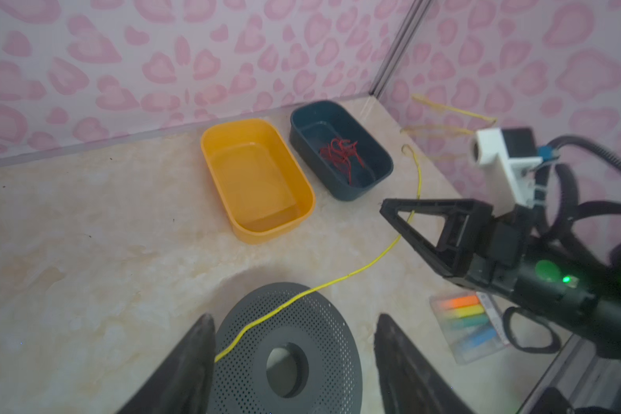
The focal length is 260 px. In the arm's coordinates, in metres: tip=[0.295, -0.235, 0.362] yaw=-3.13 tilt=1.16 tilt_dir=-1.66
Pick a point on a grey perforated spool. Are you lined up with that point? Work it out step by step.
Grey perforated spool: pixel (294, 350)
Spot straight below the gripper: (233, 384)
Gap right in the picture ≈ 0.079 m
Gap up in the picture ≈ 0.038 m
Picture right, in the arm's axes = (cos(yaw), sin(yaw)) = (cos(-3.13), sin(-3.13)) = (-1.000, -0.012)
Picture up, in the arm's axes = (-sin(yaw), cos(yaw)) = (0.012, -1.000)
Move = gap right · picture right + gap up · picture up = 0.079 · (-1.000, -0.012) + 0.038 · (0.012, -1.000) = (-0.079, -0.039) m
New position = tip + move = (0.295, -0.235) + (-0.079, -0.039) = (0.216, -0.274) m
Distance to move = √((-0.079)² + (-0.039)²) = 0.088 m
Lined up (within 0.02 m)? 0.088 ≥ 0.02, so no
